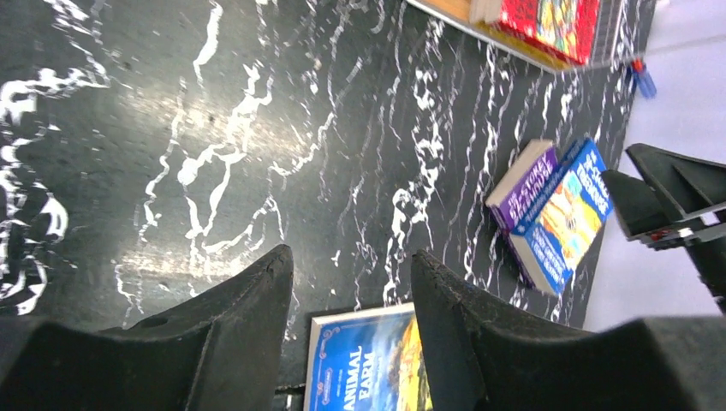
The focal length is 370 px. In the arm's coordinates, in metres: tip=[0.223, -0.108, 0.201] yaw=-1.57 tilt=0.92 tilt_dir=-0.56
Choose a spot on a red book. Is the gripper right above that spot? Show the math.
Red book: at (553, 23)
Where the gripper would land: (221, 204)
Error right in the picture ≈ 0.373 m
Error up in the picture ≈ 0.197 m
Picture right, in the arm's axes = (cos(yaw), sin(yaw)) = (cos(-1.57), sin(-1.57)) = (0.001, -1.000)
Picture up, in the arm's axes = (-sin(yaw), cos(yaw)) = (1.000, 0.001)
Move = error right · picture right + error up · picture up = 0.373 · (0.001, -1.000) + 0.197 · (1.000, 0.001) = (0.197, -0.373) m
Goal = tip + move = (0.223, -0.108) + (0.197, -0.373) = (0.420, -0.481) m
Distance to move = √(0.197² + (-0.373)²) = 0.422 m
Lined up (within 0.02 m)? 0.422 ≥ 0.02, so no
